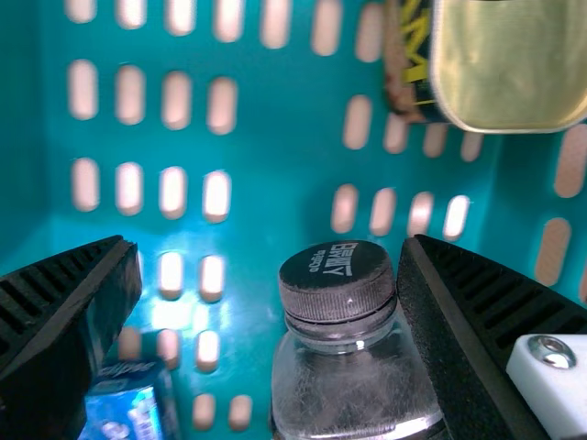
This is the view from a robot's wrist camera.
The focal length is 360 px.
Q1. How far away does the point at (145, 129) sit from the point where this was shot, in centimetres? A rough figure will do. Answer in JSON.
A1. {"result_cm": 14}

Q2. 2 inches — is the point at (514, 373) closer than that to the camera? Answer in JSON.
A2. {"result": false}

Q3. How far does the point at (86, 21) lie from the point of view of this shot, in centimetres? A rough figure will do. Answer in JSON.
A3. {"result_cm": 13}

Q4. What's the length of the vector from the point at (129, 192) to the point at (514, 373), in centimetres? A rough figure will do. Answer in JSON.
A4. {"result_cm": 14}

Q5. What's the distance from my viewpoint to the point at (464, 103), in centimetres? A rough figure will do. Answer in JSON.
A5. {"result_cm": 10}

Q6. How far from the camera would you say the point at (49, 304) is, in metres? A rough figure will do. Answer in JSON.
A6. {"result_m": 0.08}

